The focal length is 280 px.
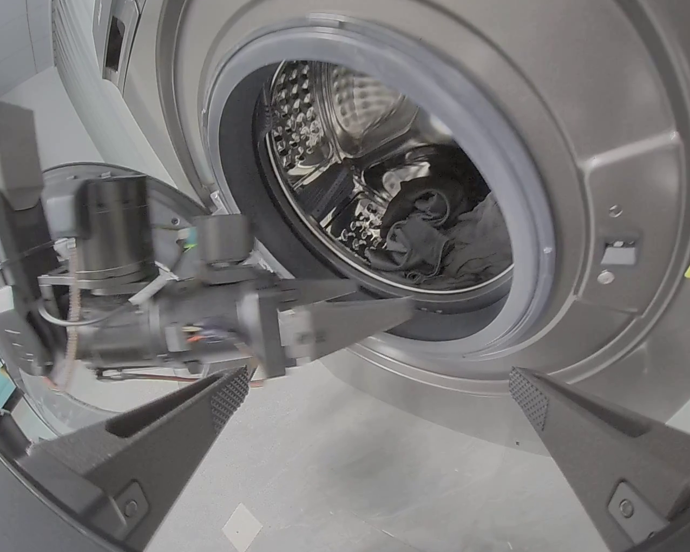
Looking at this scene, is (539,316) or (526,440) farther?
(526,440)

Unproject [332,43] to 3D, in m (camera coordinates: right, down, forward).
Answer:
(-0.009, -0.108, 0.105)

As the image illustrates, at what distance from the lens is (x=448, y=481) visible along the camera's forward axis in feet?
1.399

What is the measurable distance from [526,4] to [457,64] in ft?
0.119

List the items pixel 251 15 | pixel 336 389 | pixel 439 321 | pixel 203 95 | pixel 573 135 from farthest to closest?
pixel 336 389
pixel 439 321
pixel 203 95
pixel 251 15
pixel 573 135

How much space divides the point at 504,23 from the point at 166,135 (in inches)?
14.15

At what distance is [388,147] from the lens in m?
0.465

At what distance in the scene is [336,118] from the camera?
49.1 centimetres

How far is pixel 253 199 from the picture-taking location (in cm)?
31.1

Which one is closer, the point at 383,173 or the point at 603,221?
the point at 603,221

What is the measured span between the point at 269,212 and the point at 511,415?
15.47 inches

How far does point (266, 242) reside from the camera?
1.116 feet

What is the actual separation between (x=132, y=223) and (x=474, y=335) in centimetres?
28.3

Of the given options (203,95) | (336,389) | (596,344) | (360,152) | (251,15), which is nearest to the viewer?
(251,15)

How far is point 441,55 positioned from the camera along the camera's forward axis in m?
0.087

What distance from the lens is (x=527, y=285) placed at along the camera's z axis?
0.146 m

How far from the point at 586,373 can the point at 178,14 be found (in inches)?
16.21

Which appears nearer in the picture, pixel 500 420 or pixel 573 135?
pixel 573 135

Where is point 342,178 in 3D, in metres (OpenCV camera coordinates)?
(-0.006, -0.183, 0.510)

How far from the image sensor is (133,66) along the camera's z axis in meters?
0.214

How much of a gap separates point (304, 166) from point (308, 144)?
4.4 cm

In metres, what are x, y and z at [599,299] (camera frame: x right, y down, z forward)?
(0.142, 0.019, 0.122)

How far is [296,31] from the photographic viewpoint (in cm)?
10.9
